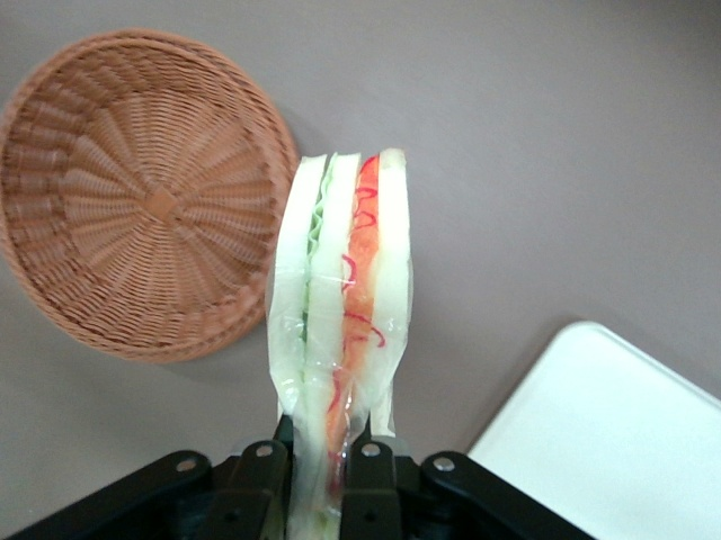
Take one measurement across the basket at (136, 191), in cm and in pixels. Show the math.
Real size ≈ 28.9 cm
Opposite edges: (102, 350), (173, 36)
Size in pixels = √((173 − 102)² + (350 − 36)²) = 322 px
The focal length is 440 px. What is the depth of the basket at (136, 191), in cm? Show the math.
Distance = focal length × real size ÷ size in pixels = 440 × 28.9 ÷ 322 = 39.5 cm
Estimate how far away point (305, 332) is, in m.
0.16
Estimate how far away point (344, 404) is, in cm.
14.5
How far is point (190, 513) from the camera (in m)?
0.10
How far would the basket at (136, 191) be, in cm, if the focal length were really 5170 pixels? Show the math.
Distance = focal length × real size ÷ size in pixels = 5170 × 28.9 ÷ 322 = 464.0 cm
